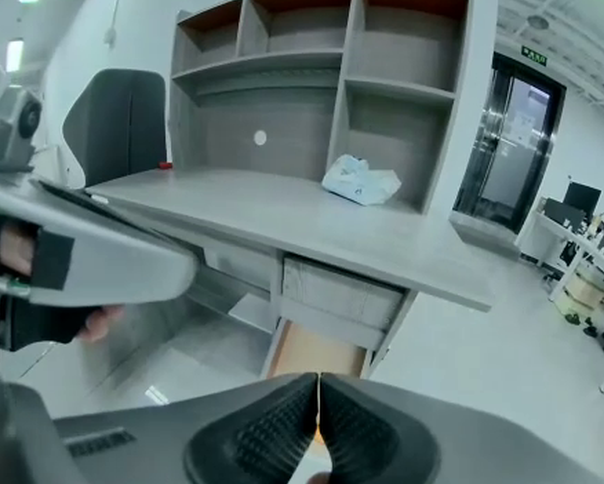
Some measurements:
Locate any drawer and estimate the distance from the camera (metres).
(301,346), 0.420 metres

0.4 metres — is the surface at (320,95) closer than that to the camera?
no

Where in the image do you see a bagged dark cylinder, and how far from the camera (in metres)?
not in this picture

What's the camera depth reading for the surface at (316,105) (metres)?
0.581

